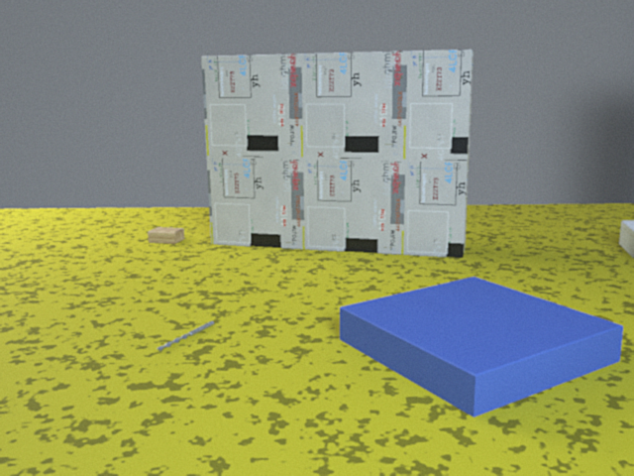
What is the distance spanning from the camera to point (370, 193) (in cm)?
65.4

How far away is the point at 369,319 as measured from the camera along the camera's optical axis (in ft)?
1.347

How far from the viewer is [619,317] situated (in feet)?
1.567

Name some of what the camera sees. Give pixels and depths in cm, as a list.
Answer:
- block [165,235]: 71.7 cm

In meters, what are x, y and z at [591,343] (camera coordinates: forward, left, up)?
(0.382, -0.164, -0.063)

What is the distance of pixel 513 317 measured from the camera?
411 mm

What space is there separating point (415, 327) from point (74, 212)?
0.658 meters

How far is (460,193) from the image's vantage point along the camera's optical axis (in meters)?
0.631

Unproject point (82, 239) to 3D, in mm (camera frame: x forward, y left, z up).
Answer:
(746, 274, -2)

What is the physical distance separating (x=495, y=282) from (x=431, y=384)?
22.9cm

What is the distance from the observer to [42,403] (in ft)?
1.178

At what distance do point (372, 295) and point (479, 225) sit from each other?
306 millimetres

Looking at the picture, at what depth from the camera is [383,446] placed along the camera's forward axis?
31.2 centimetres

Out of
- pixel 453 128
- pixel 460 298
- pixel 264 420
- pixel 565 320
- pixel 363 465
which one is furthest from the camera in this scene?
pixel 453 128

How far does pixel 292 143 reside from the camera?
663 mm

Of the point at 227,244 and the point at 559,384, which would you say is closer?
the point at 559,384

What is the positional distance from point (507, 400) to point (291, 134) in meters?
0.391

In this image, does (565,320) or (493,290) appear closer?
(565,320)
